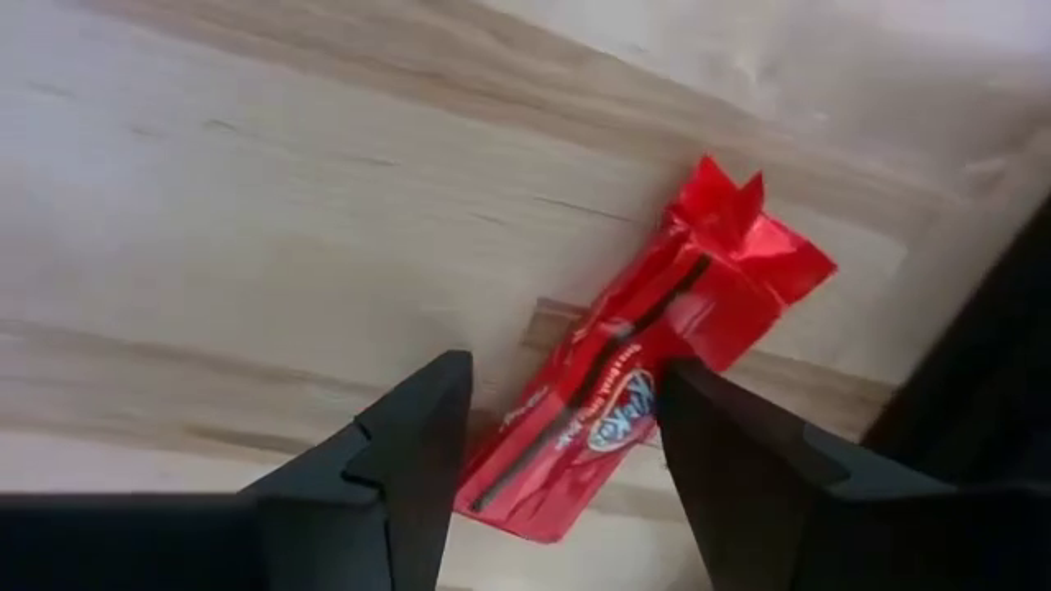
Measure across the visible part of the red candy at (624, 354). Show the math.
Physical size: about 8.4 cm
Opposite edges: (462, 513), (768, 215)
Size in the image = sqrt((768 - 462)^2 + (513 - 215)^2) = 427 px
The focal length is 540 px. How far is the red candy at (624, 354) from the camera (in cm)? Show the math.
Depth = focal length * physical size / size in the image = 540 * 8.4 / 427 = 10.6 cm
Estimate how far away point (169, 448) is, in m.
0.107
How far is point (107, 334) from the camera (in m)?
0.094
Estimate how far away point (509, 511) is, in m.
0.113
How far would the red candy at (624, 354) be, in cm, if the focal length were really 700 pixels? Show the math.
Depth = focal length * physical size / size in the image = 700 * 8.4 / 427 = 13.8 cm
